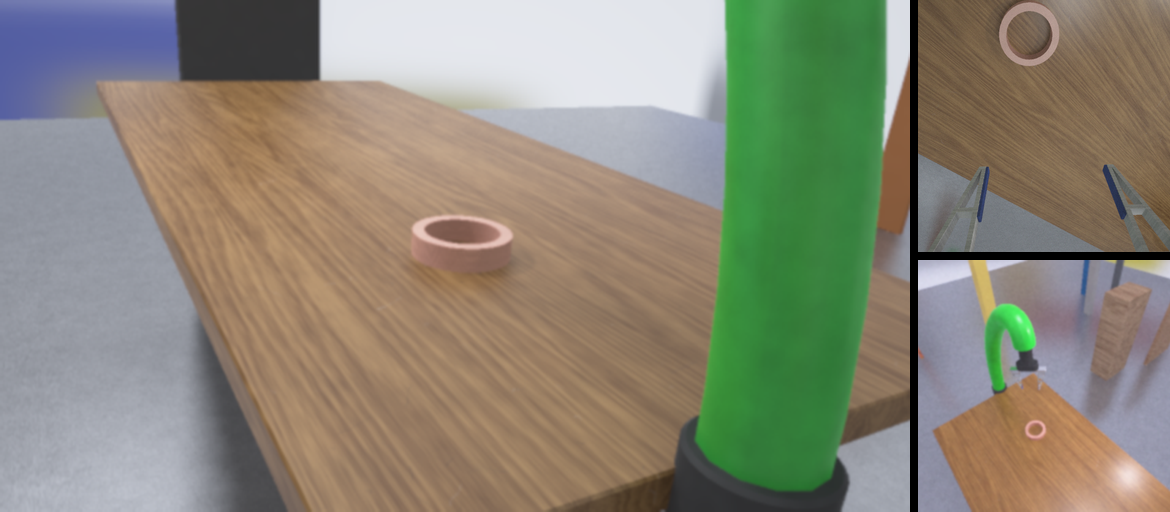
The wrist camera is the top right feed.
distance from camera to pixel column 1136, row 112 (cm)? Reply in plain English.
The distance between the lens and pixel column 1136, row 112 is 49.0 centimetres.

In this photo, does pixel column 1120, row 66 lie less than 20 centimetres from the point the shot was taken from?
No.

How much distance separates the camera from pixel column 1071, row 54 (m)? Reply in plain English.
In camera coordinates, pixel column 1071, row 54 has a depth of 0.392 metres.

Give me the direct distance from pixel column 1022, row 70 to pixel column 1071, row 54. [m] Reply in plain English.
The vector from pixel column 1022, row 70 to pixel column 1071, row 54 has a length of 0.095 metres.

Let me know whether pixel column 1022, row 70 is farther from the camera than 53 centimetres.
No.

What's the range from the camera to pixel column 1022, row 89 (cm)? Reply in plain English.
From where the picture was taken, pixel column 1022, row 89 is about 42.6 centimetres away.

